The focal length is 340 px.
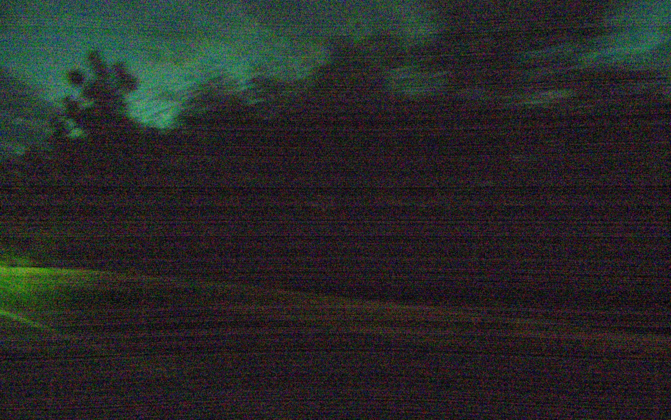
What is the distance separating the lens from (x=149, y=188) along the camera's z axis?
893cm

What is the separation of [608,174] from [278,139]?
5543mm

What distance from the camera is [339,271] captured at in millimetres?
5919

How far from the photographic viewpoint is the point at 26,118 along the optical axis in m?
11.6

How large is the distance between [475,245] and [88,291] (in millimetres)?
6640

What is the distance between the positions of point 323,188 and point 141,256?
508 centimetres

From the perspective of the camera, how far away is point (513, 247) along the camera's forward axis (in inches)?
188

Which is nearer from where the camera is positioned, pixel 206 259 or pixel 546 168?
pixel 546 168

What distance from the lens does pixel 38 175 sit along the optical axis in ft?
47.8

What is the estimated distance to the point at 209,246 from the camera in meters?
7.05

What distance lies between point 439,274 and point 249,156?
3.70 m

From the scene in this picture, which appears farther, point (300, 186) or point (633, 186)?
point (300, 186)

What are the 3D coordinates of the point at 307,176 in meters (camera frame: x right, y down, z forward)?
(-0.58, -0.76, 6.81)

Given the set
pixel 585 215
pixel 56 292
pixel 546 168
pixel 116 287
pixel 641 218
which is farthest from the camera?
pixel 56 292

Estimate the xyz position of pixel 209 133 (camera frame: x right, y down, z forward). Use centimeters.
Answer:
(-249, -157, 674)

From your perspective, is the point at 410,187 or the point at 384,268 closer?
the point at 384,268

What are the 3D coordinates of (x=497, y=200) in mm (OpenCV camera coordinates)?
(2402, -226, 5096)

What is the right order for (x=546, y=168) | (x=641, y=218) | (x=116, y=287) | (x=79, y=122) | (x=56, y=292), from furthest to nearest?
1. (x=79, y=122)
2. (x=56, y=292)
3. (x=116, y=287)
4. (x=546, y=168)
5. (x=641, y=218)

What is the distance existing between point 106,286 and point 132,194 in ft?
16.7

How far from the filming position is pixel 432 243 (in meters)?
5.00

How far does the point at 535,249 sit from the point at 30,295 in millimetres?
8175

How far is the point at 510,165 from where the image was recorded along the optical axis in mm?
5063

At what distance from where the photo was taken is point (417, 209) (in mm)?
5430
